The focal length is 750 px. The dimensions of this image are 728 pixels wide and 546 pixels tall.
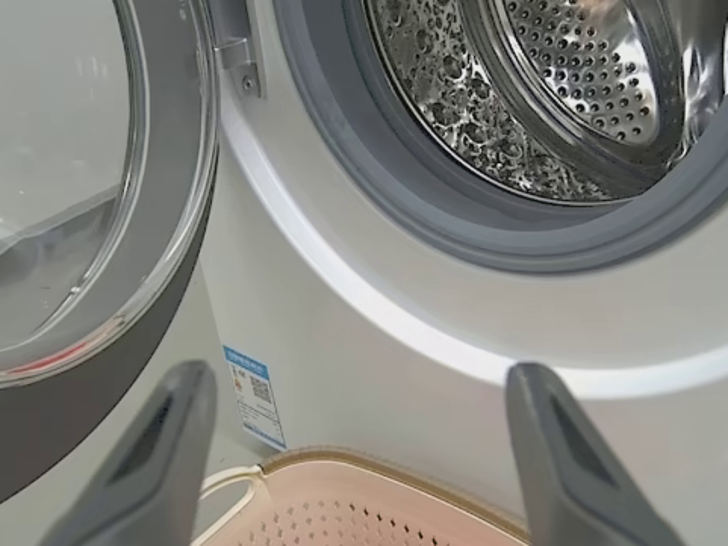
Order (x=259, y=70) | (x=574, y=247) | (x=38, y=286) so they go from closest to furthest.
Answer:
1. (x=38, y=286)
2. (x=574, y=247)
3. (x=259, y=70)

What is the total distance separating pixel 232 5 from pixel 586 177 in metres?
0.255

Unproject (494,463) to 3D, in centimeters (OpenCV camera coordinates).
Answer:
(8.8, 13.3, 51.1)

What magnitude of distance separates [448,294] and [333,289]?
0.092m

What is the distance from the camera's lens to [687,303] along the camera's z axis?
0.403 metres

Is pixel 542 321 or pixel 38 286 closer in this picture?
pixel 38 286

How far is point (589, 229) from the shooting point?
423mm

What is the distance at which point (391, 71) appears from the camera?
1.663 feet

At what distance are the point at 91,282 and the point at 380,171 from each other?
211 millimetres

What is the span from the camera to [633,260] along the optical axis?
415 millimetres

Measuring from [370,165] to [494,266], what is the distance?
0.359ft

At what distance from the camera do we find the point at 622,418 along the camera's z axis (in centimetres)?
43.3

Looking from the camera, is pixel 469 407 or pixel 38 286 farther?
pixel 469 407

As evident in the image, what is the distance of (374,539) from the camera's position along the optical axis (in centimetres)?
53.8

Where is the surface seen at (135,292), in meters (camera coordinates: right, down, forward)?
(-0.123, 0.010, 0.389)

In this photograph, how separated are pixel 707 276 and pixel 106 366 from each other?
332 mm

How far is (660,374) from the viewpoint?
1.374 ft

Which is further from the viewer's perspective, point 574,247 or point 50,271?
point 574,247

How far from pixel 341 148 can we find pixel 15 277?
0.795ft

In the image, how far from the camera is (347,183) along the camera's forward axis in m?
0.524

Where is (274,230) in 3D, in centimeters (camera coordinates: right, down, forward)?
(-7.1, -3.1, 57.0)

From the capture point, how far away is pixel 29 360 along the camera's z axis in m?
0.346

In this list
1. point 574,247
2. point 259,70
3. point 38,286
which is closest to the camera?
point 38,286
